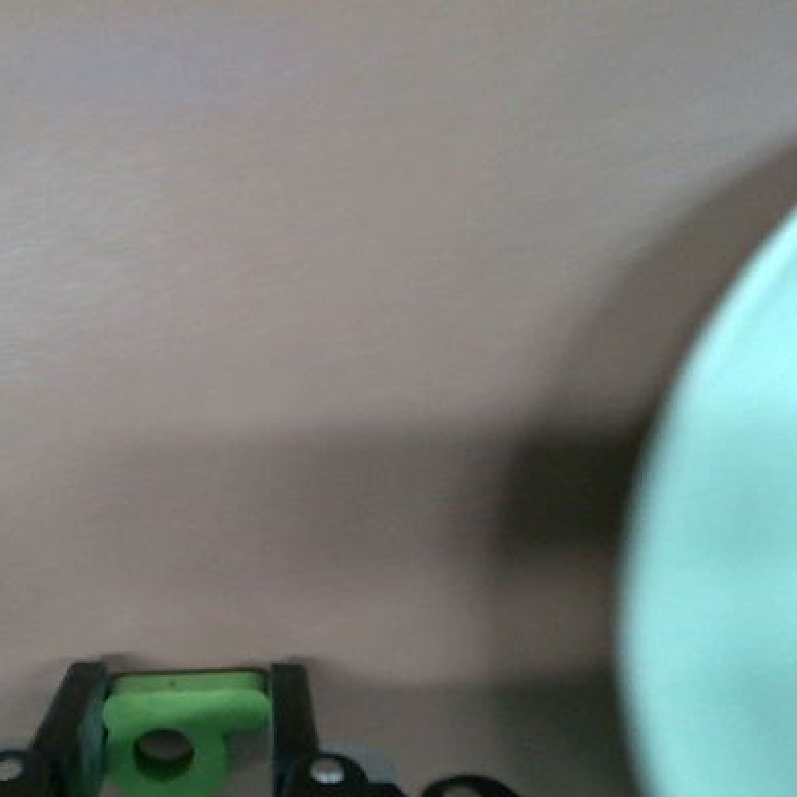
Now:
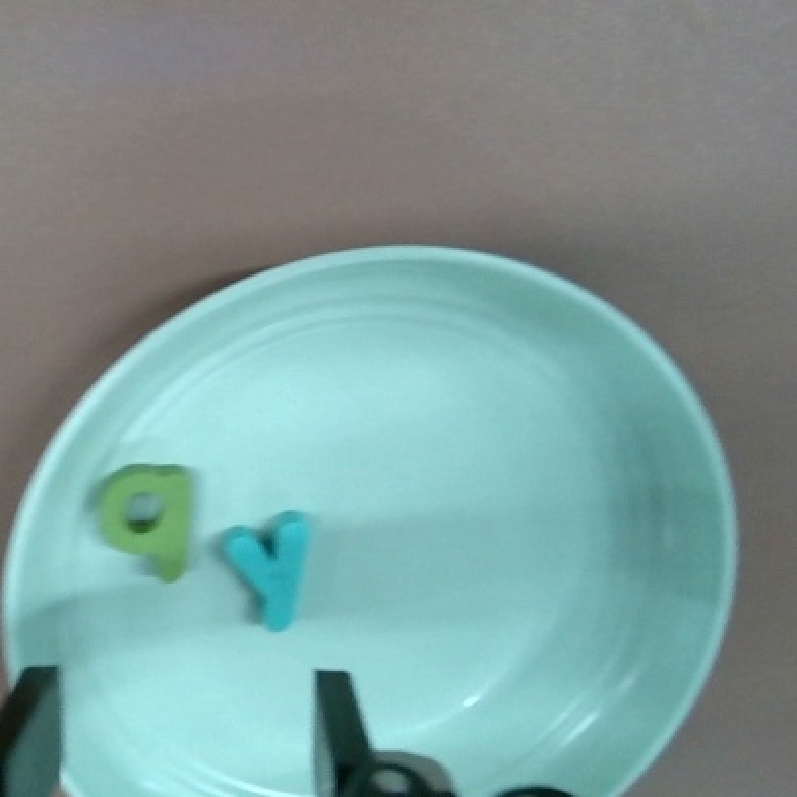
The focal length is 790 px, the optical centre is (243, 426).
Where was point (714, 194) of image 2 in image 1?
out of view
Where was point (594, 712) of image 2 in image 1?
out of view
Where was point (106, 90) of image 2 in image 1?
out of view
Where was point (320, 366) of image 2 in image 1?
out of view
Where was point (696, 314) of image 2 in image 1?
out of view
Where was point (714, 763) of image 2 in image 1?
out of view
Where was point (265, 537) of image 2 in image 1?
out of view
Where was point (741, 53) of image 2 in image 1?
out of view
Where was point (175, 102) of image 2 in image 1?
out of view
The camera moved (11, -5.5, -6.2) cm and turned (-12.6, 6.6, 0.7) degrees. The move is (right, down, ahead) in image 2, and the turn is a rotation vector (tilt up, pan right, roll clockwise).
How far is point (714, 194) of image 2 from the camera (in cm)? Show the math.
Same point in image 1: out of view, so can't triangulate
Depth ≈ 21.2 cm
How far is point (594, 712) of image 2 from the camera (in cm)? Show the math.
Same point in image 1: out of view, so can't triangulate
Depth ≈ 24.2 cm
